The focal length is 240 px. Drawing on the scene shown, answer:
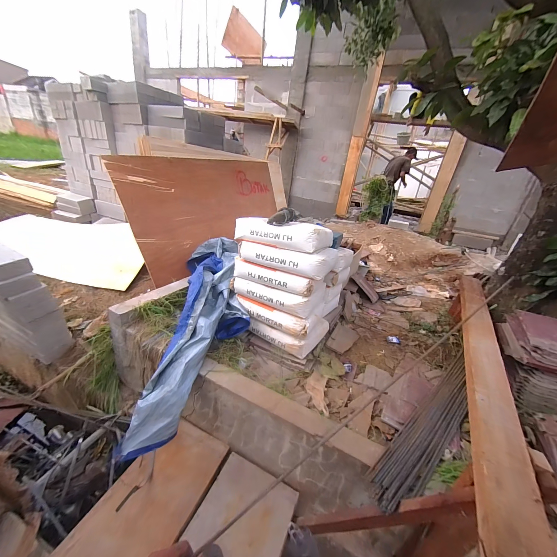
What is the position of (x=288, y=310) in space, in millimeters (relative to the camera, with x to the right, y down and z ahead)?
(58, 182, 1388)

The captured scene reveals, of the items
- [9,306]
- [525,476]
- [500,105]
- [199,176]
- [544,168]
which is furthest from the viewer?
[199,176]

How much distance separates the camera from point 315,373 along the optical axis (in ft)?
4.614

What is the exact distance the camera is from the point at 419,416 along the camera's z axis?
1182mm

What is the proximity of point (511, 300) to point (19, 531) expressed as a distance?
2.658 m

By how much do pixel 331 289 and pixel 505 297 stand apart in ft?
3.460

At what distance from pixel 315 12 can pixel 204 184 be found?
59.89 inches

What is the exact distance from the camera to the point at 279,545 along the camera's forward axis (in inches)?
39.89

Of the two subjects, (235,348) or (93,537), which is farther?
(235,348)

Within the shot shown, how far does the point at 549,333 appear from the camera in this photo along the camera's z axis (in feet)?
3.810

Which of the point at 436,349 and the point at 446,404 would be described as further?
the point at 436,349

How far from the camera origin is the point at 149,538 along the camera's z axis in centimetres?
97.4

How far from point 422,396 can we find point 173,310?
63.10 inches

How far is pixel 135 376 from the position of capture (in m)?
1.630

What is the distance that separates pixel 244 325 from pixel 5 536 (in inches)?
49.55

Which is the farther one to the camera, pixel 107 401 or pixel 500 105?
pixel 107 401

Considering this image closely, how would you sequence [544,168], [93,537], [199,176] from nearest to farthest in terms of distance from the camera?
[93,537] < [544,168] < [199,176]

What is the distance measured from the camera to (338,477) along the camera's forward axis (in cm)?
107.5

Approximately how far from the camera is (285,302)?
138.6cm

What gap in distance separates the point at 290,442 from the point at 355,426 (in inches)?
12.08

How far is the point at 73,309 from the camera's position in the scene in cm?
213.2

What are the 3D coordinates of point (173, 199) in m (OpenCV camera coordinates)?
(-0.945, -0.712, 2.198)

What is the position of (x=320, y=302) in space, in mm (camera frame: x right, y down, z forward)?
(268, 151, 1546)
